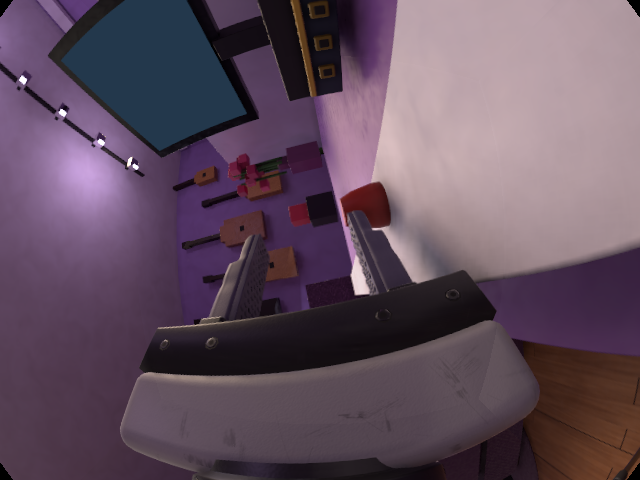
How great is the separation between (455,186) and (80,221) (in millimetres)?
3758

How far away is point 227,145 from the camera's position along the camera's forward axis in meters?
1.486

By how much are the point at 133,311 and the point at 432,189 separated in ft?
13.247

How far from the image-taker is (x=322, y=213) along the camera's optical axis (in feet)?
3.491

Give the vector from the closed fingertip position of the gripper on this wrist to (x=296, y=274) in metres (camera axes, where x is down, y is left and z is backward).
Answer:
(0.546, 0.361, -3.506)

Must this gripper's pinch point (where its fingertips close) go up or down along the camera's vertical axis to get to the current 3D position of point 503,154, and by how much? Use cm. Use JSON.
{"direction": "up", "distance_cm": 1.8}

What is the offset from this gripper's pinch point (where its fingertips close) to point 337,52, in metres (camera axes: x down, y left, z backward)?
(-0.222, -0.030, -0.066)

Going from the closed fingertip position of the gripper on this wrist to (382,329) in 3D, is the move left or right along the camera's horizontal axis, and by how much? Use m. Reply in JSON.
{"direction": "right", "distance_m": 0.024}

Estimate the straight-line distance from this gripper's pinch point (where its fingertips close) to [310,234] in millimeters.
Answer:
3848

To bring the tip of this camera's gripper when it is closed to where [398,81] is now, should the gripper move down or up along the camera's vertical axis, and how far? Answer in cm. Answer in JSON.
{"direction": "up", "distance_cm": 6.7}

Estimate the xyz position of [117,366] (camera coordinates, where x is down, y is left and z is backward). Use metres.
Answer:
(1.714, 2.743, -2.001)

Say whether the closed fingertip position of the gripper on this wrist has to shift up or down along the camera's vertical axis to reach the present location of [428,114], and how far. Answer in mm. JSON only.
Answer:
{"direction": "up", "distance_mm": 43}

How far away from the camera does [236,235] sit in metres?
3.933

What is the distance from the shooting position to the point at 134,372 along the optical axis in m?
2.255

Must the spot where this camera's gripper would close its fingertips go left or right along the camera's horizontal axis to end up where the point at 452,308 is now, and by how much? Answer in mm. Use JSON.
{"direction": "right", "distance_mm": 43}

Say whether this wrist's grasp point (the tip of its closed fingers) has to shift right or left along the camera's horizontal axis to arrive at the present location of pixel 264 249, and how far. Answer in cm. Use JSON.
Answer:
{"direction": "left", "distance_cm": 2.7}

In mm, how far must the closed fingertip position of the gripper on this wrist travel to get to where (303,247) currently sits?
3815

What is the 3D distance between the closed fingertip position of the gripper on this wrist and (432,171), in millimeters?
91

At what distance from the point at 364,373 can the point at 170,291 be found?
186.50 inches

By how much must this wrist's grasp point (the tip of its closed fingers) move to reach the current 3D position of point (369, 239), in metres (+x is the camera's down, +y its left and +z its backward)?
(0.002, -0.033, 0.040)
